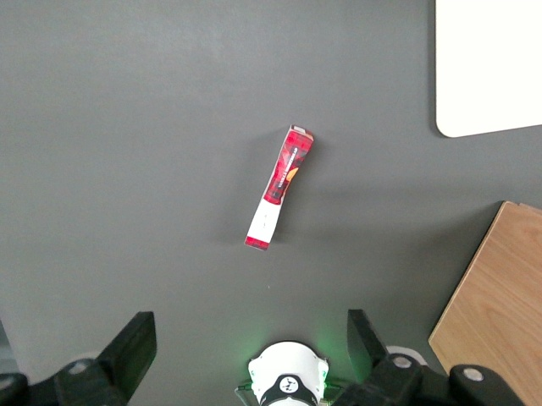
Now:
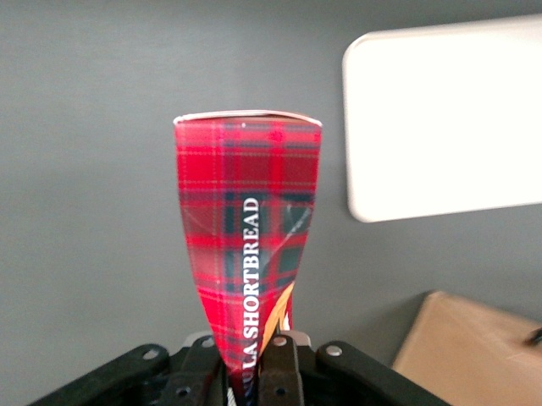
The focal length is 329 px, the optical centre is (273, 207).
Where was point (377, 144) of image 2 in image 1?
[465, 71]
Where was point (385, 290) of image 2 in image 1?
[468, 200]
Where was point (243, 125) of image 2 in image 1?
moved
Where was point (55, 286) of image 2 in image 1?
[200, 201]
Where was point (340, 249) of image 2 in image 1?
[429, 165]
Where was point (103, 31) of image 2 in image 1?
out of view
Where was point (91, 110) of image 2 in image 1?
[231, 55]
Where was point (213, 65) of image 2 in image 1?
[328, 11]
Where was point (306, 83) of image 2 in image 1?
[405, 21]
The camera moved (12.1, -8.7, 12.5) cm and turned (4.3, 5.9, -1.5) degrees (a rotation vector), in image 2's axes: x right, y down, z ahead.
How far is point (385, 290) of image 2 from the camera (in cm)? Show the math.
Match in image 1: (468, 200)
Lens distortion: small
Corrected for the turn = (468, 200) rotated by (-4.3, -5.9, 1.5) degrees = (425, 229)
Disparity in y = 229 - 290 = -61 px
Pixels from centre = 229 - 207 = 22 px
Depth = (focal length · move down - pixels from centre · move ahead) / disparity = (329 · (-8.7) - 22 · 12.5) / (-61) = (-2862.3 - 275) / (-61) = -3137.3 / (-61) = 51.4 cm
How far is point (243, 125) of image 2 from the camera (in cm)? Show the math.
Match in image 1: it moved, so can't triangulate
Estimated depth ≈ 9.0 cm
